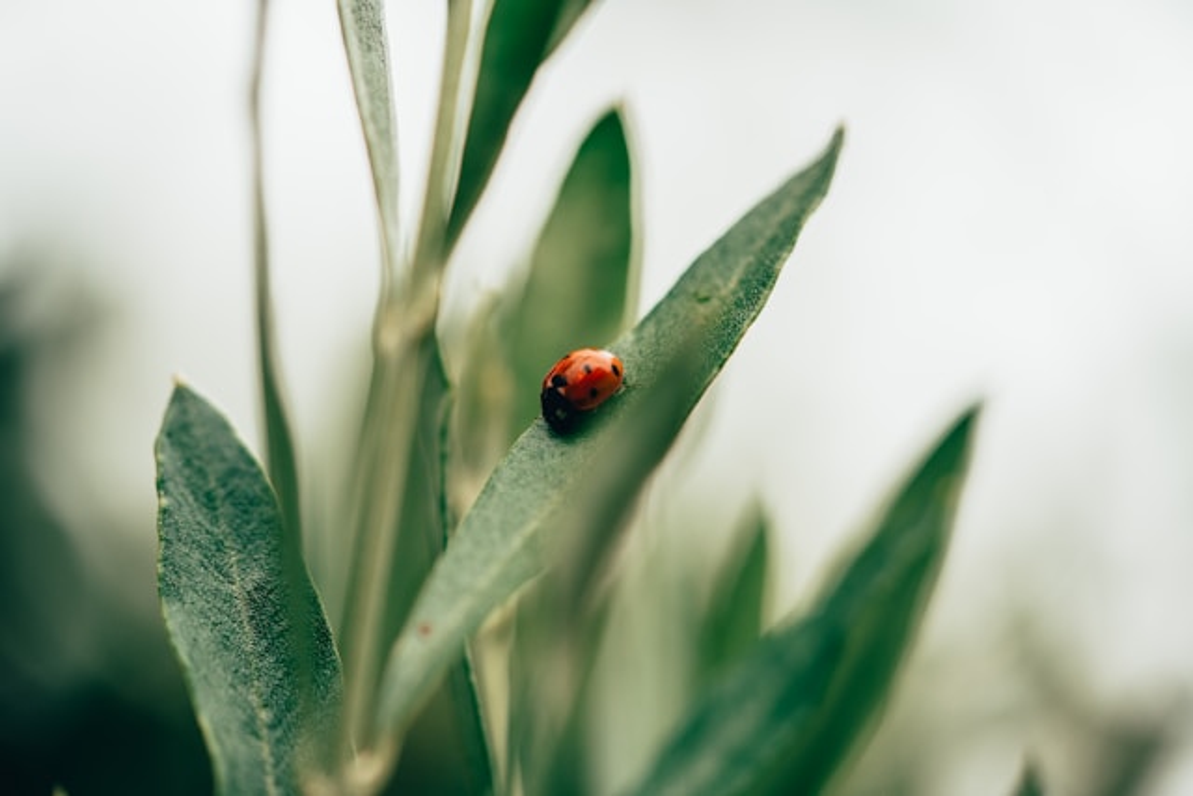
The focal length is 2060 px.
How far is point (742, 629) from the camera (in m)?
0.181
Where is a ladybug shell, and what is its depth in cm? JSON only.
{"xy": [578, 384], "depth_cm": 14.1}
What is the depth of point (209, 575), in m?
0.127
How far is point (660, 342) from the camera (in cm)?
13.2
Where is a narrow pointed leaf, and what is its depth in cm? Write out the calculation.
Location: (565, 461)
Opposite edges: (381, 718), (839, 131)
Size in pixels = √((839 - 381)² + (718 - 131)²) = 745 px
True size ≈ 4.8 cm
Distance = focal length · true size / size in pixels = 2060 · 4.8 / 745 = 13.3 cm
